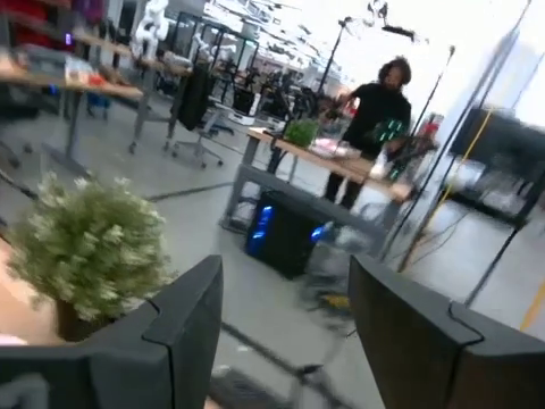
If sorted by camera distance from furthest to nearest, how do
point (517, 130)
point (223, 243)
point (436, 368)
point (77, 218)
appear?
point (223, 243), point (517, 130), point (77, 218), point (436, 368)

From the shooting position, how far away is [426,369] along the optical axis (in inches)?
2.69

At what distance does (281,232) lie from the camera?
8.426 feet

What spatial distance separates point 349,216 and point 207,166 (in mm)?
2004

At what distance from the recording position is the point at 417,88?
2.96 metres

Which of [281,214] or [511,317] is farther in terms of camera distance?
[511,317]

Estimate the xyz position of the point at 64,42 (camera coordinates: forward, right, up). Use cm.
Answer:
(366.7, -217.3, 168.6)

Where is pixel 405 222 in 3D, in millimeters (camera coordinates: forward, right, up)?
(2826, 998, -134)

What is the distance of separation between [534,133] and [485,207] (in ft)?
1.63

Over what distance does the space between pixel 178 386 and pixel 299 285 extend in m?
2.54

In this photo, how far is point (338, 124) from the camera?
3065mm

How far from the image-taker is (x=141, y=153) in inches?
144.27

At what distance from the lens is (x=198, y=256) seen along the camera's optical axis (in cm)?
242.6

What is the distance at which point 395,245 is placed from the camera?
283.9 centimetres

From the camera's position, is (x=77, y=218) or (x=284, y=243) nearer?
(x=77, y=218)

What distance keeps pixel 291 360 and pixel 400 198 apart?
4.082ft

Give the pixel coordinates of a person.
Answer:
(383, 108)

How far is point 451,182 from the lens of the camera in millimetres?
2464
